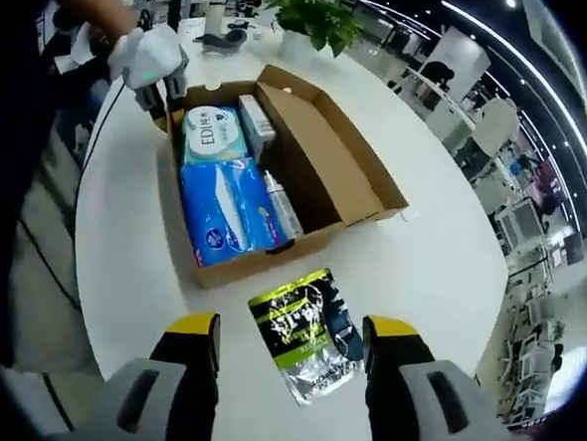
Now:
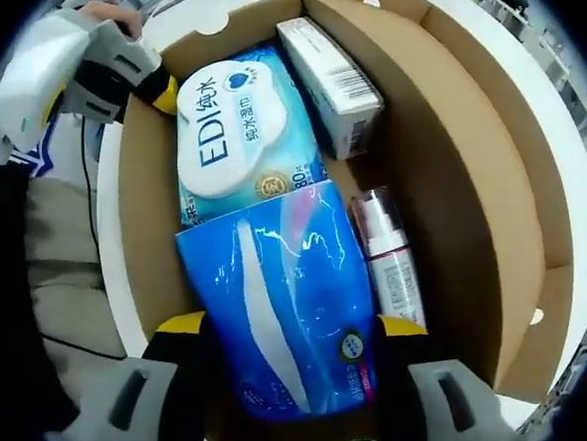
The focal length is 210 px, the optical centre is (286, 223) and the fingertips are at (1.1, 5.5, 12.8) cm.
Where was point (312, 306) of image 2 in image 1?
[247, 196]
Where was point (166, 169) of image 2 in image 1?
[173, 145]
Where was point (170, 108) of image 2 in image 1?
[179, 119]
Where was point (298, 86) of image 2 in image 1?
[241, 126]
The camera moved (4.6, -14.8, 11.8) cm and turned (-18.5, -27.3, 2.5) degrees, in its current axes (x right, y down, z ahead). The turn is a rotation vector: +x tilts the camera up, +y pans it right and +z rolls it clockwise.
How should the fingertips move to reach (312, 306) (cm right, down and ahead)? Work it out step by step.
Same point in image 1: (247, 196)
Lens distortion: small
Corrected for the turn = (247, 196) rotated by (18.5, 27.3, -2.5) degrees = (348, 118)
Disparity in y = 118 - 306 = -188 px
Pixels from centre = 118 - 223 = -105 px
Depth = (focal length · move down - pixels from centre · move ahead) / disparity = (210 · (-14.8) - (-105) · 11.8) / (-188) = (-3108 - (-1239)) / (-188) = -1869 / (-188) = 9.9 cm
Right of the camera ≈ 1.3 cm
Down from the camera ≈ 4.2 cm
Offset = (right, down, depth) - fingertips = (1.3, 4.2, 9.9) - (1.1, 5.5, 12.8) = (0.2, -1.3, -2.9) cm
Between the fingers? maybe
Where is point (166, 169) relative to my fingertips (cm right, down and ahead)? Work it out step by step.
Same point in image 1: (173, 145)
Lens distortion: too large to triangulate
Depth by eye ≈ 13.3 cm
Right of the camera ≈ -8.8 cm
Down from the camera ≈ -3.9 cm
Offset = (right, down, depth) - fingertips = (-8.8, -3.9, 13.3) - (1.1, 5.5, 12.8) = (-9.9, -9.4, 0.5) cm
Between the fingers? no
